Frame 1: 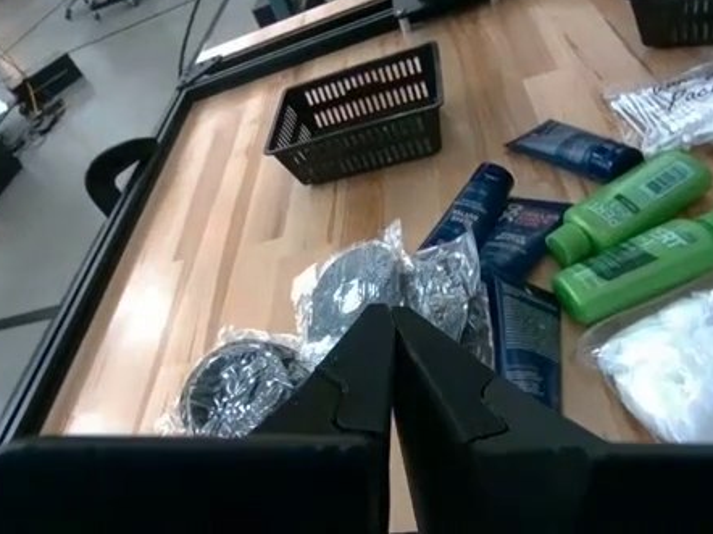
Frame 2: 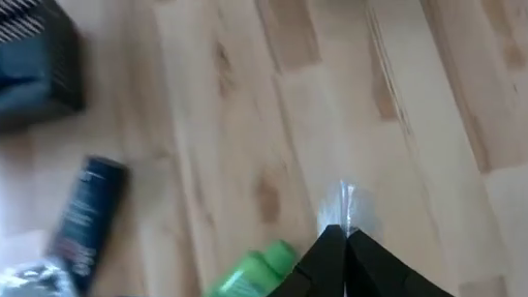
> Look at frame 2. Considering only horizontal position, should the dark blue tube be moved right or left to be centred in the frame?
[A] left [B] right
[B] right
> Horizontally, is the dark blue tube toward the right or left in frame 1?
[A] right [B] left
[A] right
